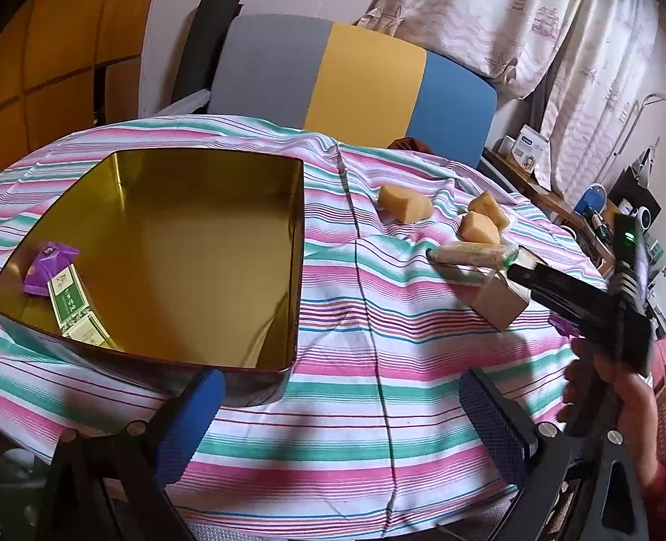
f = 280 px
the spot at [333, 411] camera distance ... 172 millimeters.
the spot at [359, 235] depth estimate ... 320 millimeters.
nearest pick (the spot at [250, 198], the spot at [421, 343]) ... The spot at [421, 343].
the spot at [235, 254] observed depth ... 263 millimeters.
